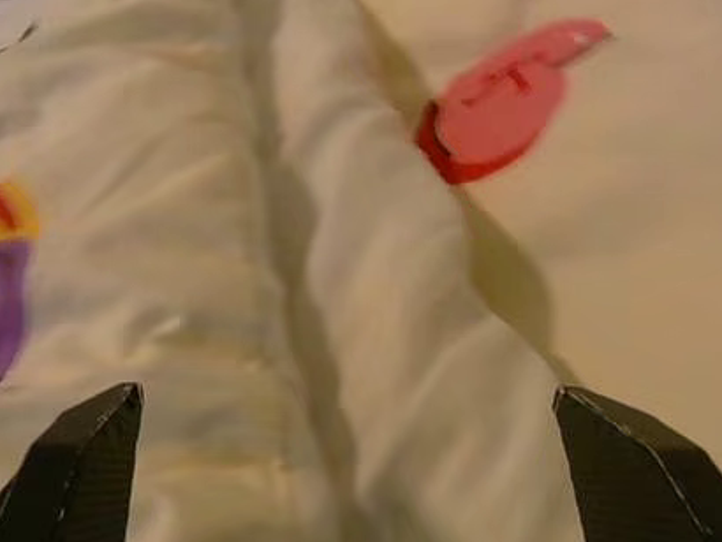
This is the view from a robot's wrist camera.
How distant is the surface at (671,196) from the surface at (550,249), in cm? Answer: 3.4 cm.
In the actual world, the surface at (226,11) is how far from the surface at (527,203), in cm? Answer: 15.0 cm.
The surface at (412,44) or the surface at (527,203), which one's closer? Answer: The surface at (527,203).
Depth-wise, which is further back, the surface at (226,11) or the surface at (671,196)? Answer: The surface at (226,11).
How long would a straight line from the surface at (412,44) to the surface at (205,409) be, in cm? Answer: 18.8 cm.
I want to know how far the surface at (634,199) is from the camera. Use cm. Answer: 20.8 cm.
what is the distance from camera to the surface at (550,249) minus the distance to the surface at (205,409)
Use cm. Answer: 5.8 cm.
